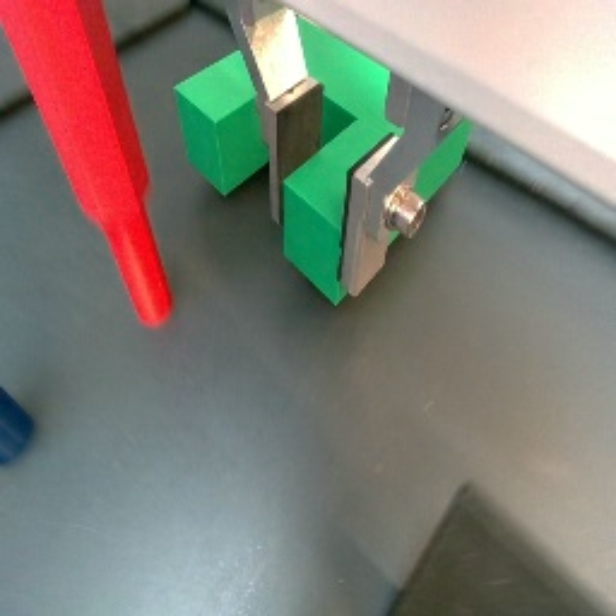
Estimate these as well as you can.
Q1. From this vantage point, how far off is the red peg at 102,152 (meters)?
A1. The camera is 0.104 meters from the red peg at 102,152.

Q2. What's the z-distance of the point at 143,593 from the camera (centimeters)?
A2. I'd say 11.3 centimeters.

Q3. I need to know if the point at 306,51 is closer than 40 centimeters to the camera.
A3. Yep

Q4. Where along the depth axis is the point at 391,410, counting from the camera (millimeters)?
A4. Depth: 143 millimeters.

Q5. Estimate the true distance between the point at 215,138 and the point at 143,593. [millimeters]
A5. Looks like 136 millimeters.

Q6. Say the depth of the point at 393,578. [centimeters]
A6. Around 11.7 centimeters.

